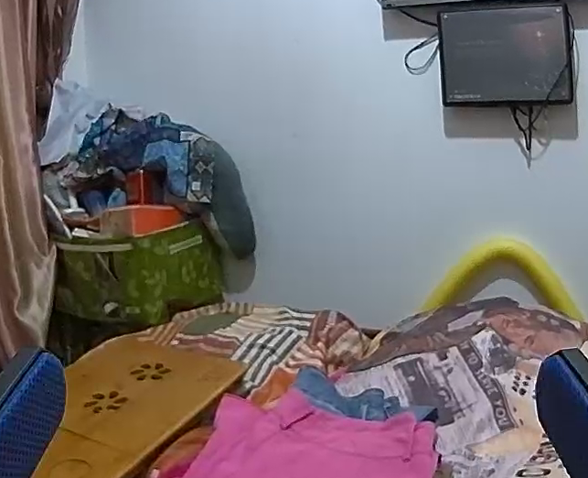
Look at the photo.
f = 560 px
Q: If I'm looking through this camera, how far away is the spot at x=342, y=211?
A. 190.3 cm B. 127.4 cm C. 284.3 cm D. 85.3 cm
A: A
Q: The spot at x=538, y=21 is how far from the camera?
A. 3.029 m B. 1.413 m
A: B
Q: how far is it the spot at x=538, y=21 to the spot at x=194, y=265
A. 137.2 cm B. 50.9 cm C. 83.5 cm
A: A
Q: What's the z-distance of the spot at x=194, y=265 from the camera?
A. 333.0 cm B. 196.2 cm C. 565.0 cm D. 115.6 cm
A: B
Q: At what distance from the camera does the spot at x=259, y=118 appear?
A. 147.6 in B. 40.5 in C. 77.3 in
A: C
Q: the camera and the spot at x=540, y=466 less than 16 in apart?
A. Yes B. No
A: B
